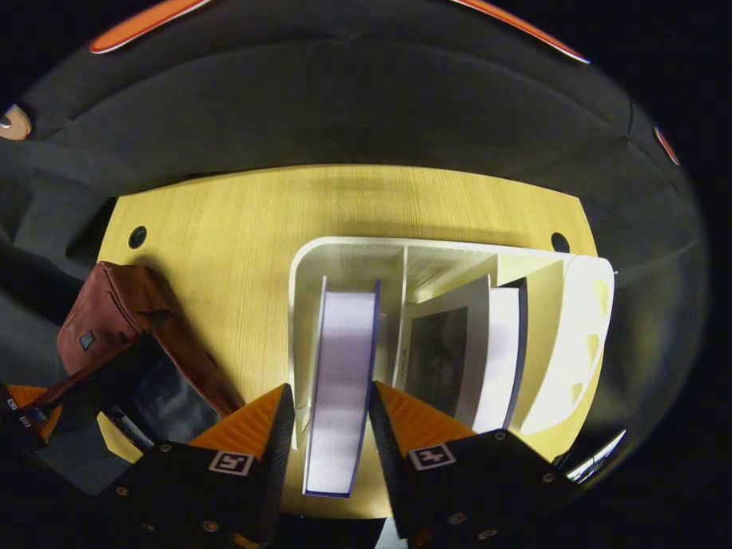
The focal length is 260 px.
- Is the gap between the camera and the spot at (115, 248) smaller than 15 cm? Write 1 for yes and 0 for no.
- 0
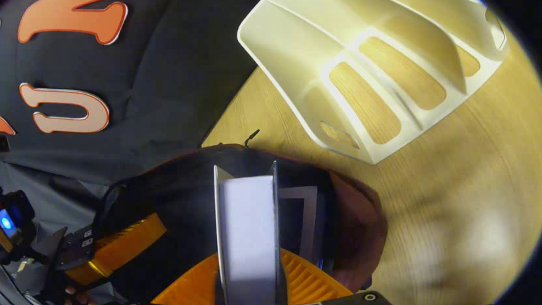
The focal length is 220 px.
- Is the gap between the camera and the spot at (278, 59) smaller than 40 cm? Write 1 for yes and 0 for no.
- 1
